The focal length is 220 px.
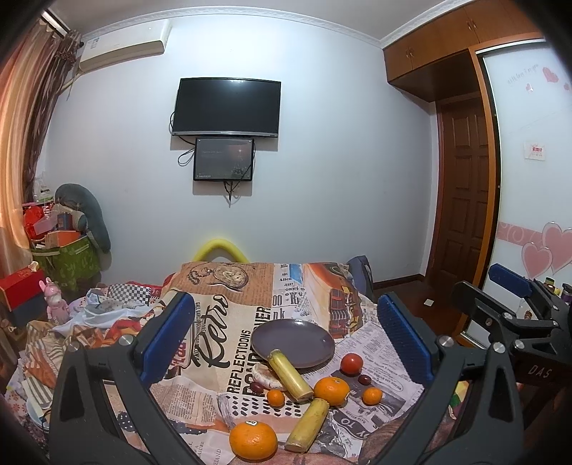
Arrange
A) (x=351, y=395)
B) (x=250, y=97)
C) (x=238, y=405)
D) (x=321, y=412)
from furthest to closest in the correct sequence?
(x=250, y=97), (x=351, y=395), (x=238, y=405), (x=321, y=412)

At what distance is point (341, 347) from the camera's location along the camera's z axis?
0.46 meters

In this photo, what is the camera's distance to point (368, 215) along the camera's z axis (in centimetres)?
180.9

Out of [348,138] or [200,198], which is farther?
[348,138]

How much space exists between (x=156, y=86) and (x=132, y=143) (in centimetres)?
46.7

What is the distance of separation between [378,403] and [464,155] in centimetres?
224.1

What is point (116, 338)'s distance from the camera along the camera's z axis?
0.34 meters

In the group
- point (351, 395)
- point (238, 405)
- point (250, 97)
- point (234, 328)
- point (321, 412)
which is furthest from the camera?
point (250, 97)

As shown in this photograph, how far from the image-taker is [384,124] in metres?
1.69

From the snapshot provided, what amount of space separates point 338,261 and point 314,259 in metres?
0.23

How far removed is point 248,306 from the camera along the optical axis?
0.64 meters

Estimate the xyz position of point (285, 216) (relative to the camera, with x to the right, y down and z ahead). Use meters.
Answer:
(-0.009, -0.100, 1.608)

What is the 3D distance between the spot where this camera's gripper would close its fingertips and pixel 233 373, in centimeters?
35.2

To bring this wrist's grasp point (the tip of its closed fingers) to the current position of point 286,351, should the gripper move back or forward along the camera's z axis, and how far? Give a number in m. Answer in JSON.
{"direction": "forward", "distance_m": 0.314}

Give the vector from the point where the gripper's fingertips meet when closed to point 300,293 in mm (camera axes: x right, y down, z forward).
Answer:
(48, 173, 577)

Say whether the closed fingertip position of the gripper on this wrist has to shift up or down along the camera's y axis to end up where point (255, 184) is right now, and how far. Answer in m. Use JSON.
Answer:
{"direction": "up", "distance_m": 0.360}

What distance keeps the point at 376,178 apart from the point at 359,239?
0.55m

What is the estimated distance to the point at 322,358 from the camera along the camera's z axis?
41.0 cm

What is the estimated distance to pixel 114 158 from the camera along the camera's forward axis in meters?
1.17

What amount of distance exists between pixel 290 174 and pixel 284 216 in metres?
0.31

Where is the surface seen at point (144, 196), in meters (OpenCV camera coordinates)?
(-0.995, -0.236, 1.296)

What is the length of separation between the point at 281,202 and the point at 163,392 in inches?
55.53

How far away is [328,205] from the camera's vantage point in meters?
1.68

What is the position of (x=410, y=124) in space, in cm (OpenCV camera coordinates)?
(125.6, -107.1, 176.7)

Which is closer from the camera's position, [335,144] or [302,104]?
[302,104]

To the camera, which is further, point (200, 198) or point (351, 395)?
point (200, 198)

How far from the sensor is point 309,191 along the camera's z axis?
1.62m
